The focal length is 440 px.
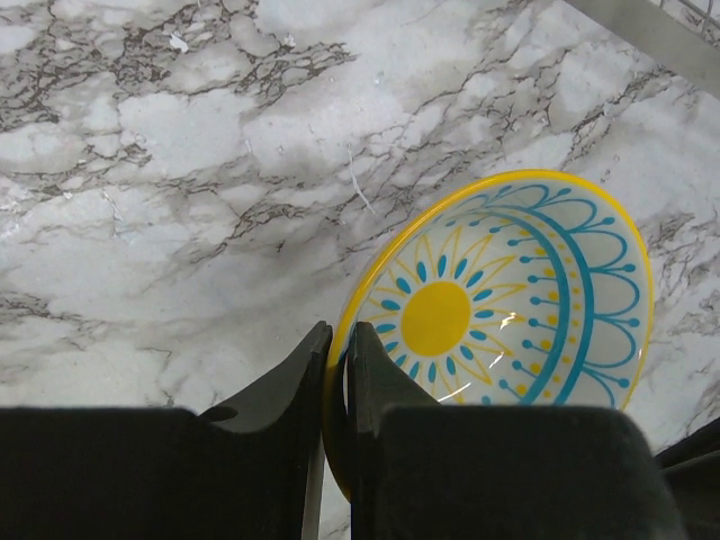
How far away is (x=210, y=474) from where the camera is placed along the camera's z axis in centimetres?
3.5

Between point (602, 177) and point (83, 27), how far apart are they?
32.8 centimetres

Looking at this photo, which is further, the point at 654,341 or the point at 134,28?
the point at 654,341

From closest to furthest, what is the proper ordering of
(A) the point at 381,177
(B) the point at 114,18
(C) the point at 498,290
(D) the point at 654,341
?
(C) the point at 498,290
(B) the point at 114,18
(A) the point at 381,177
(D) the point at 654,341

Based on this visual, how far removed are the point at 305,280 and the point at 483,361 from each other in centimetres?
11.7

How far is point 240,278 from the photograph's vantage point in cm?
24.6

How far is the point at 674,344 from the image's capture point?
379 millimetres

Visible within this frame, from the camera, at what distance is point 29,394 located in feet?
0.724

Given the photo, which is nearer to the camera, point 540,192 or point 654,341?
point 540,192

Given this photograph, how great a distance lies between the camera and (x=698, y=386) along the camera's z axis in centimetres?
40.1

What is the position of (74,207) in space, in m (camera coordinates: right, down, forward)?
(-0.141, -0.033, 0.213)

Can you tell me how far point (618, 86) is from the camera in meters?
0.309

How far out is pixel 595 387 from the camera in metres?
0.166

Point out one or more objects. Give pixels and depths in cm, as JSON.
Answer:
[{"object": "bowl", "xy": [506, 305], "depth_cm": 18.0}]

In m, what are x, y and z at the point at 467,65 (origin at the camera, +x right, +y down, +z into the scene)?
(0.063, -0.129, 0.268)

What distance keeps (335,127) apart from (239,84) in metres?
0.055

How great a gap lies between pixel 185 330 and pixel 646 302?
21.6cm

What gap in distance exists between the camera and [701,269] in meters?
0.373
